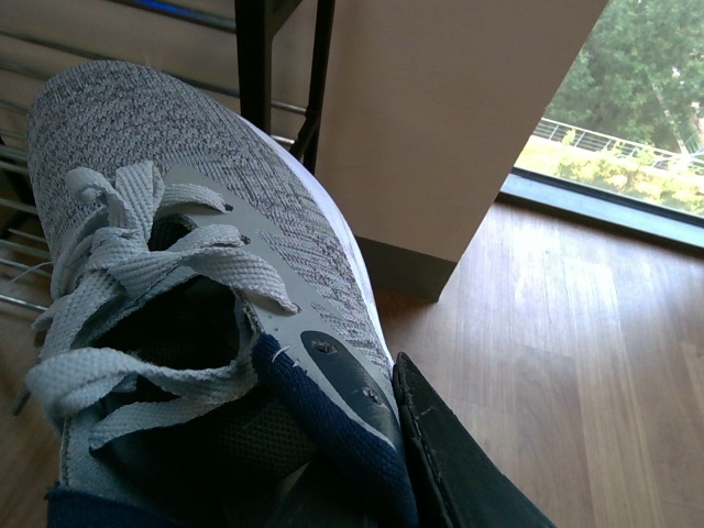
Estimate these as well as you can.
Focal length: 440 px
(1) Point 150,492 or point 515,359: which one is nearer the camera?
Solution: point 150,492
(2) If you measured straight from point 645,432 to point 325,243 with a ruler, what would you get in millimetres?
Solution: 750
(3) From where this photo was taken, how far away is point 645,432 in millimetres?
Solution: 664
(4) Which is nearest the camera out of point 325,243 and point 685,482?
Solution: point 325,243
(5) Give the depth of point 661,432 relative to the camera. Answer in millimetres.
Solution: 670
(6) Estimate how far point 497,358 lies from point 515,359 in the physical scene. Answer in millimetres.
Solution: 31
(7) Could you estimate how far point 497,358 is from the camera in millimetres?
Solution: 695
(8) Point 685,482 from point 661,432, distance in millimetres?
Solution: 69
